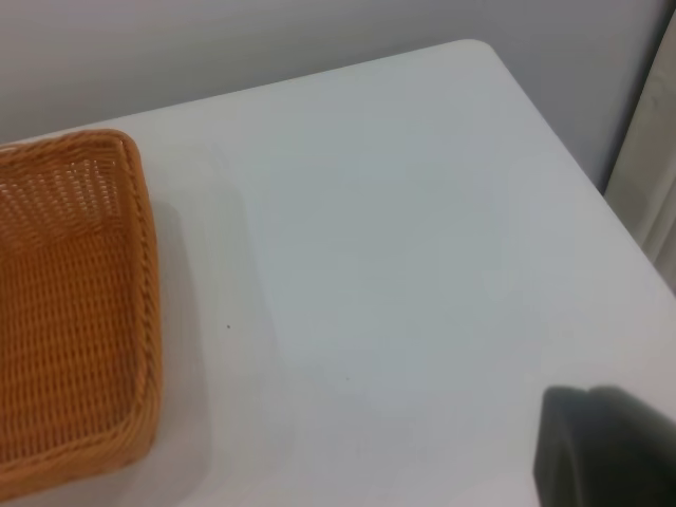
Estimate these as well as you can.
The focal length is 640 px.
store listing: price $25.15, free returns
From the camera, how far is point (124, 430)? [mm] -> Looks like 361mm.
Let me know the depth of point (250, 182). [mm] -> That's 551mm.
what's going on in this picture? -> a brown woven basket sits at the left of a mostly empty white table, with a grey wall behind it and a dark blurry gripper part in the lower right corner.
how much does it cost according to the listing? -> it costs $25.15.
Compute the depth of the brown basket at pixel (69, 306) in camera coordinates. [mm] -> It's 484mm away.
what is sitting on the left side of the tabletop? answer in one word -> basket
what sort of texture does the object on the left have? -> it has a woven, wicker-like texture.
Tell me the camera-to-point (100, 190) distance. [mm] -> Its depth is about 518mm.
